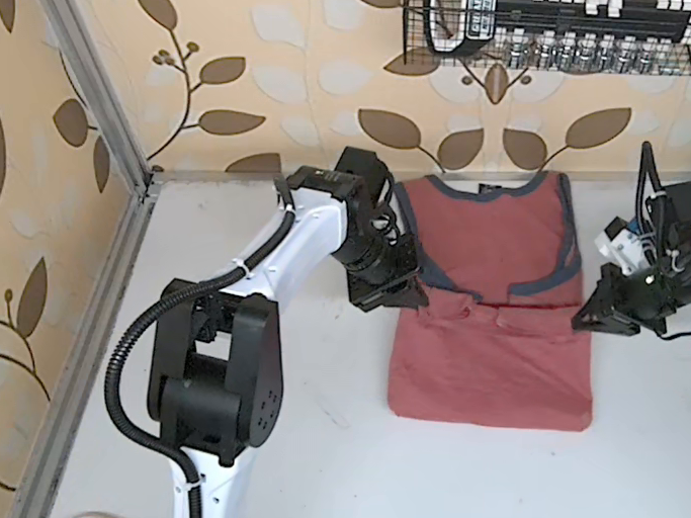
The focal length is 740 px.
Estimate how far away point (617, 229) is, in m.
0.93
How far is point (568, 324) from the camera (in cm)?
95.1
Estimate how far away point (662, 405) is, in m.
0.97
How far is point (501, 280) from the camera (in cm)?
108.8
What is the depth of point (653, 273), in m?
0.85
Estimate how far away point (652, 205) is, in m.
0.84
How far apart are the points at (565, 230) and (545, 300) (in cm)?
14.8
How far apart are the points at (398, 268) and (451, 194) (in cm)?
33.7
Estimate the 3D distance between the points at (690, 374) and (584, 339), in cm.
16.8
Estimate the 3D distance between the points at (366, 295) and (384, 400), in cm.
15.6
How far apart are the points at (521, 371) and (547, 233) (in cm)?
25.1
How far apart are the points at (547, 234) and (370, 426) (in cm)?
40.2
